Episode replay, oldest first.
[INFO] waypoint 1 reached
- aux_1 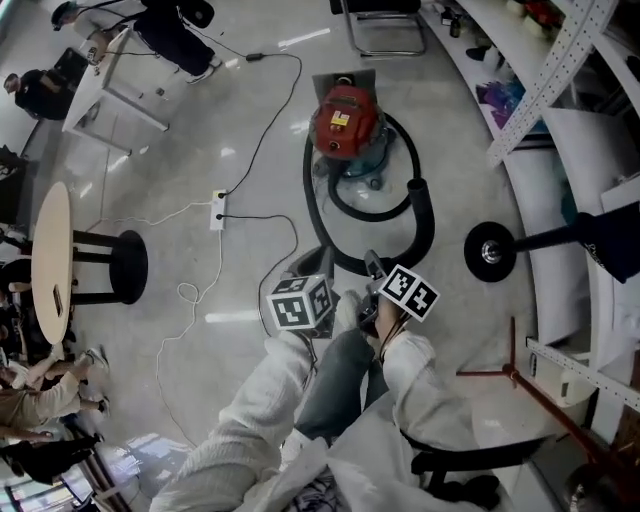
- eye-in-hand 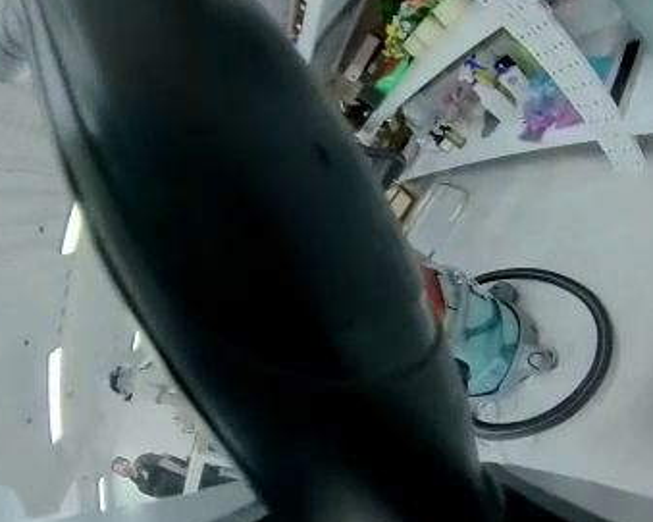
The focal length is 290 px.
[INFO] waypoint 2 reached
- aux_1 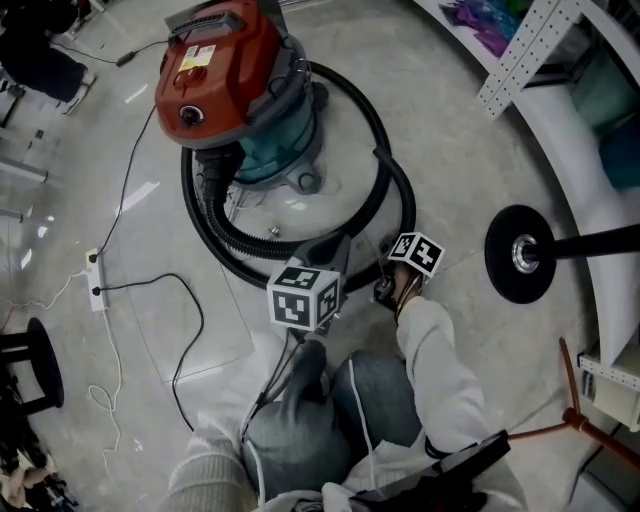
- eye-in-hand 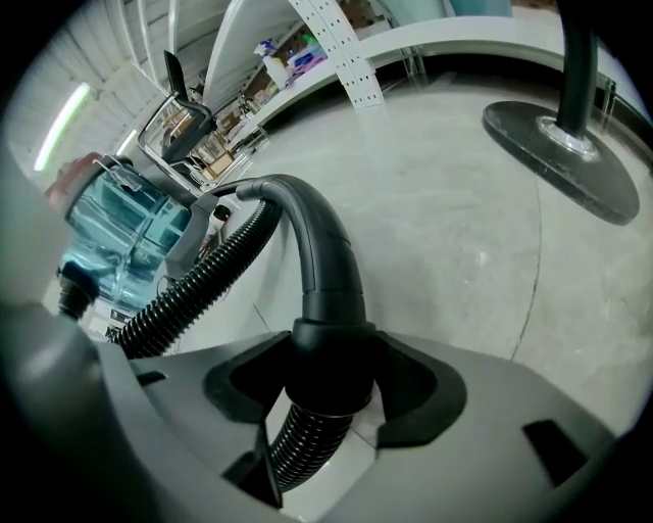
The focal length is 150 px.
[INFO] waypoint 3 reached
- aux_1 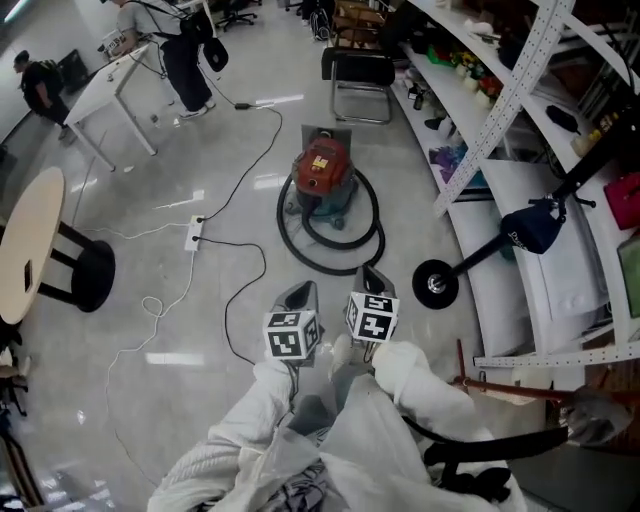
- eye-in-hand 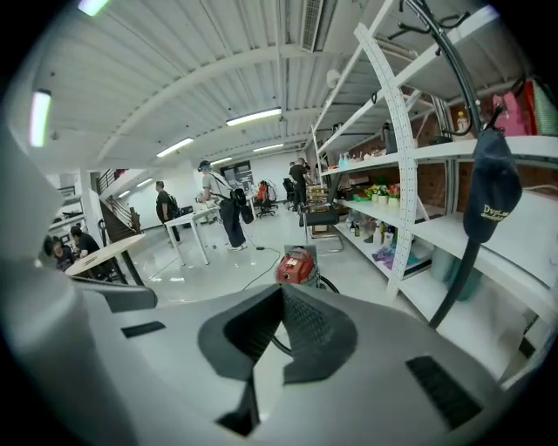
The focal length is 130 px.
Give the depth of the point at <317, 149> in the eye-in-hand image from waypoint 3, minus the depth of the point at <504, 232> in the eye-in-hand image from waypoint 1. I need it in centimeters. 128.0
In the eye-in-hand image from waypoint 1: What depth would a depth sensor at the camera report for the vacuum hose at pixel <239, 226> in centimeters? 5.1
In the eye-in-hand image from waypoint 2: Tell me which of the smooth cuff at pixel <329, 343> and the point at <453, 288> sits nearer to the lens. smooth cuff at pixel <329, 343>
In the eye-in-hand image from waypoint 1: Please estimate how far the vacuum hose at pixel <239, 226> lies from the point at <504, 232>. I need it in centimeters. 124.6
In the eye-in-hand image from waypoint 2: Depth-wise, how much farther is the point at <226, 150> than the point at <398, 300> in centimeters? 119.7
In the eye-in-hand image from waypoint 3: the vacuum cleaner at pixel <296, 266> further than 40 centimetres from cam yes
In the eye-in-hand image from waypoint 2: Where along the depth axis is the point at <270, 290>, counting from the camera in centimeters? 18.8
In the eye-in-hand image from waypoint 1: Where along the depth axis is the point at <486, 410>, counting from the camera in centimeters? 69.0
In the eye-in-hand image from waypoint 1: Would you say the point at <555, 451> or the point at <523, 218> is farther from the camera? point at <523, 218>
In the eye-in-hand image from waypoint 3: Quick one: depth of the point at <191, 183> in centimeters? 466.6
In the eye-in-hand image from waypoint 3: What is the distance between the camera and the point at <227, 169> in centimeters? 534.2
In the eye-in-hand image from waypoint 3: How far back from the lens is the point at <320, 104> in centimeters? 276.4
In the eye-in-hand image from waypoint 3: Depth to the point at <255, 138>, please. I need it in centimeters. 464.2
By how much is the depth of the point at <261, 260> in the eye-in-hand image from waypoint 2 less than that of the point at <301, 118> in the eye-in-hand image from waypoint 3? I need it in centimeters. 327.3
